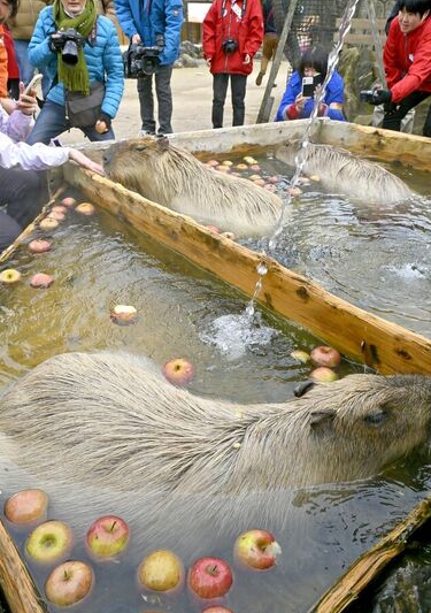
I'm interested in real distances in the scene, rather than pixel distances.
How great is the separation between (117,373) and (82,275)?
103 centimetres

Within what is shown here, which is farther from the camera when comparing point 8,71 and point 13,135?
point 8,71

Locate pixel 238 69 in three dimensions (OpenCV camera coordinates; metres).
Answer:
(0.29, -2.96, 5.98)

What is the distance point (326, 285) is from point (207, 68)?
14430 millimetres

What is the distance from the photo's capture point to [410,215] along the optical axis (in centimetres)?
398

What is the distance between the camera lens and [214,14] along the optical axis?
5.86 meters

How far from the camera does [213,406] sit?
6.48ft

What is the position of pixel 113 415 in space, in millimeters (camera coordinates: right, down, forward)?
(-390, 415, 1869)

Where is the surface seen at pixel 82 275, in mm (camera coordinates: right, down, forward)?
(-795, -186, 2891)

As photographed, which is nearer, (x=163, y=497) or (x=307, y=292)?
(x=163, y=497)

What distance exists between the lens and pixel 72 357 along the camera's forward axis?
2126mm

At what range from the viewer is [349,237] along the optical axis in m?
3.57

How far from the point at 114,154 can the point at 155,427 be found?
3006 mm

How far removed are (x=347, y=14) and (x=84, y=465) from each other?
5109 mm

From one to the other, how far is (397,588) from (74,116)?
4339 mm

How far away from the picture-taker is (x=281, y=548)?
1.54m

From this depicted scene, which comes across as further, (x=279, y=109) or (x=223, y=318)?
(x=279, y=109)

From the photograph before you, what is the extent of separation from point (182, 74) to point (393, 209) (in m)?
11.8

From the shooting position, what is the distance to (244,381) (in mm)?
2171

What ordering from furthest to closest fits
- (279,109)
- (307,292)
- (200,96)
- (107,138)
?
(200,96), (279,109), (107,138), (307,292)

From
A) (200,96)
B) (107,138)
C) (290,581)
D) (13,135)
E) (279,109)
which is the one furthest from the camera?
(200,96)

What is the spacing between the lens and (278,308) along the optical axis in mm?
2492

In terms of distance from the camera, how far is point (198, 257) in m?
2.89
